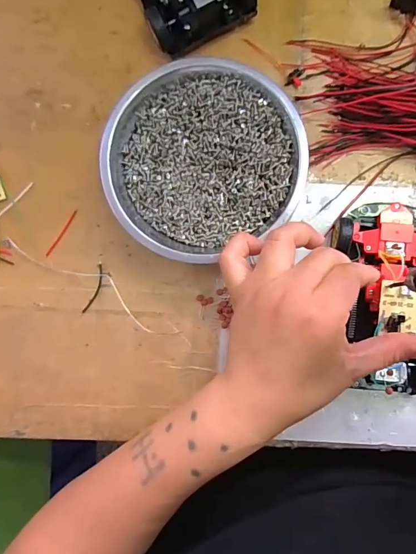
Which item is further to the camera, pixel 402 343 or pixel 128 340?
pixel 128 340

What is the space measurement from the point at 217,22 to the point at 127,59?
82 mm

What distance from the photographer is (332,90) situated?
323 millimetres

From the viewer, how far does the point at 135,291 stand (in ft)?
1.089

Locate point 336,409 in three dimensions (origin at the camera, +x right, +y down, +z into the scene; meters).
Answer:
(0.105, 0.109, 0.306)

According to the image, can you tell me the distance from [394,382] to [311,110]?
227 mm

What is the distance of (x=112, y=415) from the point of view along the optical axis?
326mm

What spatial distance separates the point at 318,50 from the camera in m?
0.330

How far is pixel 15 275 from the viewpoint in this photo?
0.341 m

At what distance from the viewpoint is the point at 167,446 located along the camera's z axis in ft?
0.817

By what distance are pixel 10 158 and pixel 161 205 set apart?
0.454ft

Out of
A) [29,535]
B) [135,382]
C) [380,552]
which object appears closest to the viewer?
[380,552]

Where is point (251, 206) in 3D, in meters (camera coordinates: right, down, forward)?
(0.034, -0.052, 0.297)

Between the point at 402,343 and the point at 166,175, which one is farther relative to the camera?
the point at 166,175

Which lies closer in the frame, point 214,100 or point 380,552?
point 380,552

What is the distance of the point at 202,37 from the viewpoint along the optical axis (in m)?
0.324

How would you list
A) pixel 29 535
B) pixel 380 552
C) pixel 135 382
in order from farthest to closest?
pixel 135 382
pixel 29 535
pixel 380 552

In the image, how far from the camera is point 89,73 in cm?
34.7

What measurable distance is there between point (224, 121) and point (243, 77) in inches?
1.34

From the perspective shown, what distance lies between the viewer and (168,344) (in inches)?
12.84

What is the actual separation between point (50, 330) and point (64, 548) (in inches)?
6.23

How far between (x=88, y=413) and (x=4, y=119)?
0.252 meters

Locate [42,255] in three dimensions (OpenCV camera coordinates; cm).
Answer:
(-13.3, -1.6, 33.9)
